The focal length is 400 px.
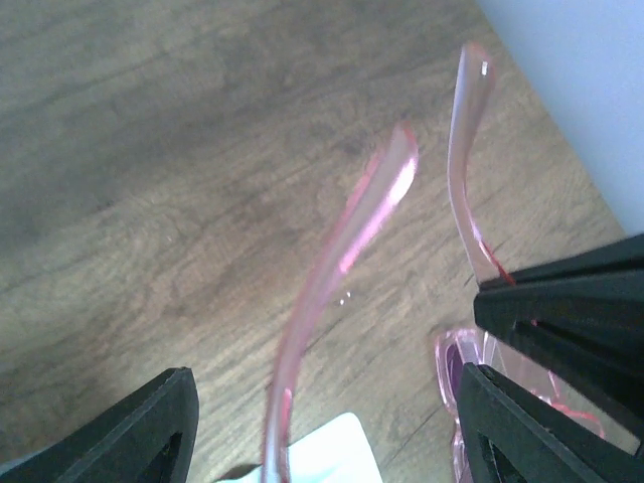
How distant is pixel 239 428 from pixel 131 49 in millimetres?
267

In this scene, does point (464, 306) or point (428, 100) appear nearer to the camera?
point (464, 306)

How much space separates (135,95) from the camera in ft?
0.879

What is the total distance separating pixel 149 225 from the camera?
255mm

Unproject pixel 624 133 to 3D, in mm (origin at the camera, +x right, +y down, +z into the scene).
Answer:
(346, -129, 451)

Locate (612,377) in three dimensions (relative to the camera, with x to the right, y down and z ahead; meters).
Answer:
(0.094, 0.044, 0.129)

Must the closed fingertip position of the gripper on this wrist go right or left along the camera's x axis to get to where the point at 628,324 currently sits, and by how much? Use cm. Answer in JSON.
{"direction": "right", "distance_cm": 8.2}

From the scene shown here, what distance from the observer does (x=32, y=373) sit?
215 mm

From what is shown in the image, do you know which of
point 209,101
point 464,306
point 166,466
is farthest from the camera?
point 464,306

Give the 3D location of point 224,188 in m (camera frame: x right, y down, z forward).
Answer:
(-0.072, -0.040, 0.279)

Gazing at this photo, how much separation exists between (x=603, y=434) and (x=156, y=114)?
1.578ft

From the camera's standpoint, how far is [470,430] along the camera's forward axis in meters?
0.088

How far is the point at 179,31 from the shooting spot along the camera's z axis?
0.290m

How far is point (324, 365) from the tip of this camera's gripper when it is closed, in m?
0.193

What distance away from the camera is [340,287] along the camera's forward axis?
0.981 feet

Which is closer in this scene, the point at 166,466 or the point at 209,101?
the point at 166,466

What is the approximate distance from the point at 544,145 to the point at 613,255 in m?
0.354

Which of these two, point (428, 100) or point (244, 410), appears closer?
point (244, 410)

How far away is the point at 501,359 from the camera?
1.126 ft

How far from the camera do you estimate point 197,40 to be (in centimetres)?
29.4

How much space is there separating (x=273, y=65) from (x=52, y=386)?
267 millimetres

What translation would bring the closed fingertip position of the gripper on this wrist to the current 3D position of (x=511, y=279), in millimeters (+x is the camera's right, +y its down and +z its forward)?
(68, -22, 50)

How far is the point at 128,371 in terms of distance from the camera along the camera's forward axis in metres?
0.233

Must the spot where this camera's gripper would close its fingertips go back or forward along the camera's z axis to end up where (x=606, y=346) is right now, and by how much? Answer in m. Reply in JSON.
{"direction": "forward", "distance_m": 0.041}

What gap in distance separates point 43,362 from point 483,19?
504 millimetres

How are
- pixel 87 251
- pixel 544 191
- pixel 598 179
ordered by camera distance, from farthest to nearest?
pixel 598 179 > pixel 544 191 > pixel 87 251

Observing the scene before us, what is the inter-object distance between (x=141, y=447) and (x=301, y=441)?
218 mm
